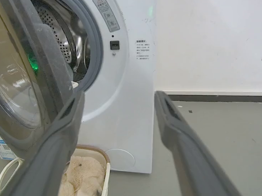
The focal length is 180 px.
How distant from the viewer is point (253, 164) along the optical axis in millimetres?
701

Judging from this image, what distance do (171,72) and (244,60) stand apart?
363mm

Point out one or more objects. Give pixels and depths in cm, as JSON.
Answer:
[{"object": "steel drum", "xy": [59, 30], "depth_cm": 78.0}, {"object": "white wall", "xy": [246, 12], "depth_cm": 80.2}]

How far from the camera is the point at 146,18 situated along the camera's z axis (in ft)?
1.212

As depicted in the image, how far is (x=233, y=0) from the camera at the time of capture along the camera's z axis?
77.7 centimetres

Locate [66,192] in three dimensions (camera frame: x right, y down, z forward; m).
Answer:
(-0.175, 0.258, 0.476)

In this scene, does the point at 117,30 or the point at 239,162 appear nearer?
the point at 117,30

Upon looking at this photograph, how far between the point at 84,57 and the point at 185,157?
81.7 cm

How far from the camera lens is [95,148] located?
0.580 metres

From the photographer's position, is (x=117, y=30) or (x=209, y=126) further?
(x=209, y=126)

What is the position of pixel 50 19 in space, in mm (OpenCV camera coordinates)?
(-378, -367, 766)

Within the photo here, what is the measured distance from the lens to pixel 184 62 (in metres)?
0.945

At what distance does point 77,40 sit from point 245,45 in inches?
32.14

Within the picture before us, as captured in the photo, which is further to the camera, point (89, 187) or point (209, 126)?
point (209, 126)

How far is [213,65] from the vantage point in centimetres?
93.9

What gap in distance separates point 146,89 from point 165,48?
52.6cm

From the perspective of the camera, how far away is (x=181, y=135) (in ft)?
0.255

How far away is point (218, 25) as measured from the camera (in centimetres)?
83.6
